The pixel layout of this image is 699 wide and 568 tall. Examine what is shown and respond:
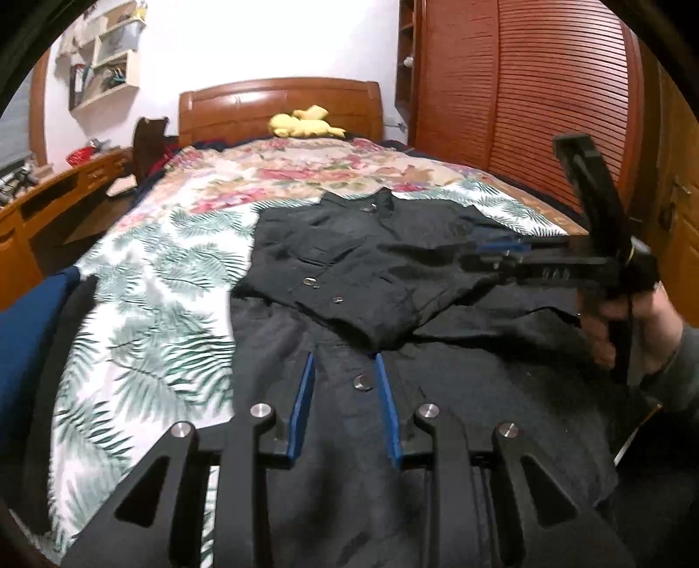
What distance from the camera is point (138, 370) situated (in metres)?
0.20

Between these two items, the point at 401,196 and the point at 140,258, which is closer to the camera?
the point at 140,258

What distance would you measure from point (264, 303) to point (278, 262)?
0.242 feet

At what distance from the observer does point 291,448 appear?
68 millimetres

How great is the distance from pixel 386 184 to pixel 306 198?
0.971 feet

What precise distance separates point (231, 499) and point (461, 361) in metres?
0.21

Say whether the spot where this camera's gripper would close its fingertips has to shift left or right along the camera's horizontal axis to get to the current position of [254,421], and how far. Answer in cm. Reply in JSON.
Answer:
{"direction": "left", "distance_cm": 2.8}

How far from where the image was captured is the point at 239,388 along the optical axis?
179 mm

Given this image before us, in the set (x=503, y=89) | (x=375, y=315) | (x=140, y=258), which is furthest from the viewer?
(x=503, y=89)

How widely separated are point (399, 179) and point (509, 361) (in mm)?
775

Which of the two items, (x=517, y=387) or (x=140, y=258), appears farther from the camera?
(x=140, y=258)

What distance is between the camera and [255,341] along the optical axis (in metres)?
0.23

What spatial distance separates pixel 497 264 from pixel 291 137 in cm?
160.4

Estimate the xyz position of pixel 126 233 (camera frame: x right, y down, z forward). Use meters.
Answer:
(-0.559, -0.147, 0.500)

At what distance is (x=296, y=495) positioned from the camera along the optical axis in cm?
11.9

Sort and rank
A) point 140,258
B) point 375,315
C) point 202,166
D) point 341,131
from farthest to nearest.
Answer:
1. point 341,131
2. point 202,166
3. point 140,258
4. point 375,315

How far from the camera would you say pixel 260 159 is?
121.2 cm

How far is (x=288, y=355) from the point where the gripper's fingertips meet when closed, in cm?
10.6

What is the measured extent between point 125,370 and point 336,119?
194.7 cm

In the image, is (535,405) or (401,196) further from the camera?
(401,196)

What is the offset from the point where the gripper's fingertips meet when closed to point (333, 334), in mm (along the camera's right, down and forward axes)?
(-12, 6, 123)

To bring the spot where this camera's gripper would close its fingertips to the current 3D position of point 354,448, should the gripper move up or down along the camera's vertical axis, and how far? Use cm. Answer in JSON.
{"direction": "down", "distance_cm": 6.6}

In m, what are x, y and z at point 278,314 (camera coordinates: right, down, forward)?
(-0.070, 0.024, 0.268)

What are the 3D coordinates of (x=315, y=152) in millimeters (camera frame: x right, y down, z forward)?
(-170, -753, 1319)

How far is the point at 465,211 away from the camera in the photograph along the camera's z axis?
523 millimetres

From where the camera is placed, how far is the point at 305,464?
5.40 inches

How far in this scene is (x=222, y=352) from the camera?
232 millimetres
